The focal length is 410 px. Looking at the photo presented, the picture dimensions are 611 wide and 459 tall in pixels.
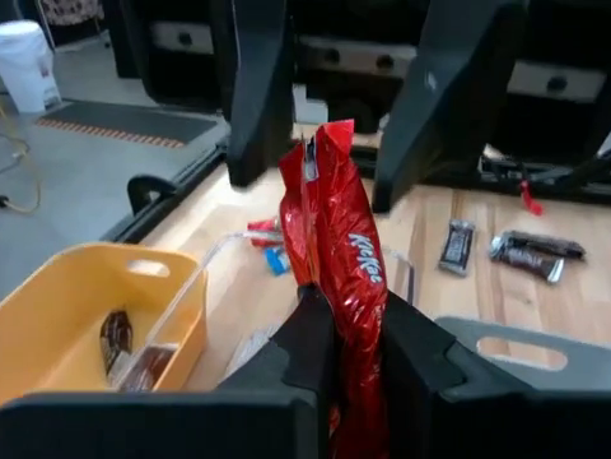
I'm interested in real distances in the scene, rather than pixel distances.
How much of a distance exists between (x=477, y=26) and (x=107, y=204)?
247.2cm

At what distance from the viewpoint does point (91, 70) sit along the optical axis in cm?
453.4

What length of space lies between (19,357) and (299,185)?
0.33m

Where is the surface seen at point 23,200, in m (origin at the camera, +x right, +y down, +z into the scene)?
(-1.616, -0.164, 2.369)

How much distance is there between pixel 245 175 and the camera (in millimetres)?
106

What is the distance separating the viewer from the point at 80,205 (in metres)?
2.30

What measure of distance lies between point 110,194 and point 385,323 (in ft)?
8.49

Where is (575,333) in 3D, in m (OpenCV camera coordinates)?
(0.245, 0.094, 0.366)

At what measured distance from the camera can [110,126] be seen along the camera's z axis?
10.640 feet

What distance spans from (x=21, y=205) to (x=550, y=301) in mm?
2663

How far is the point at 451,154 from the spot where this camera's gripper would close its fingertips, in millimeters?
67

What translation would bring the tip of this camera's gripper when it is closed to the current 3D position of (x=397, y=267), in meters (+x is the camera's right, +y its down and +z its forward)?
(0.089, 0.021, 0.342)

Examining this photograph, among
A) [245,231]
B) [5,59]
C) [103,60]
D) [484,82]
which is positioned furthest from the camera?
[103,60]

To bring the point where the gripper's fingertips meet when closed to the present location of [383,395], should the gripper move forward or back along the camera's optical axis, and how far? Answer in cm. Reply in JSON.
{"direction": "back", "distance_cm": 2.6}

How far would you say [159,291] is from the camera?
1.245 feet

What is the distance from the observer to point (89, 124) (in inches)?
129.18

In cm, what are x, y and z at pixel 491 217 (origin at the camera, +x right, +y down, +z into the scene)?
(23.8, -1.5, 52.1)

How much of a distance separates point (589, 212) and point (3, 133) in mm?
3865

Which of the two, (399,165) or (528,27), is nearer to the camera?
(399,165)

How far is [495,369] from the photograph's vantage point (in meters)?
0.06

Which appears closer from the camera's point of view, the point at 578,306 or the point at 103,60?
the point at 578,306

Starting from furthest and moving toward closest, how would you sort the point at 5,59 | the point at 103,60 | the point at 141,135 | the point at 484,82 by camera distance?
the point at 103,60 → the point at 5,59 → the point at 141,135 → the point at 484,82

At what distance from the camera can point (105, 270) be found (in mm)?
379

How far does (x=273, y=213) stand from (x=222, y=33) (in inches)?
16.21

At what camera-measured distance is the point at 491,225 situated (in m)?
0.51

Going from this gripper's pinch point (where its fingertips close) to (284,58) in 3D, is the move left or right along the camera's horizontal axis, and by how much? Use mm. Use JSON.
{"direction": "left", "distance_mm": 18}

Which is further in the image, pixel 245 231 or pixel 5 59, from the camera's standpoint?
pixel 5 59
